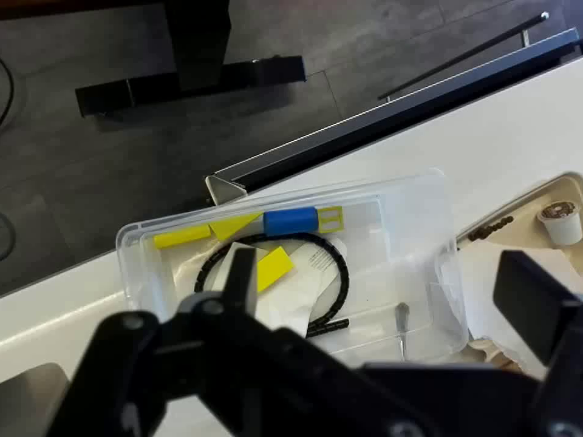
i need the depth for the spot at pixel (437, 125)
58.5 cm.
Please compute the straight-line distance between the spot at pixel (490, 165) and the spot at pixel (428, 136).
10.0 cm.
Can you tell me which is farther away, the pale tray at (526, 209) or the spot at pixel (490, 24)?
The spot at pixel (490, 24).
